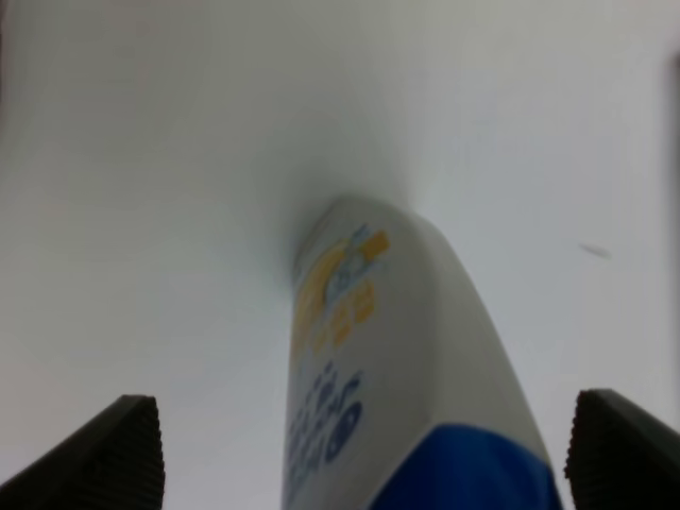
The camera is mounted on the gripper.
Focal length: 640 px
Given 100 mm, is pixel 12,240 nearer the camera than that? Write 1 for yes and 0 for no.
0
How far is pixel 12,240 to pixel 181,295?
Around 52 mm, point to point.
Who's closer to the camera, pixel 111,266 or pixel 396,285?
The closer one is pixel 396,285.
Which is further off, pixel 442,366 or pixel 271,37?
Pixel 271,37 sits farther back.
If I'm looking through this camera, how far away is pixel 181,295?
About 207 mm from the camera.
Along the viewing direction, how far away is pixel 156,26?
Roughly 175 mm.
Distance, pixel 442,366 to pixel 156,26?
I'd say 128 mm.
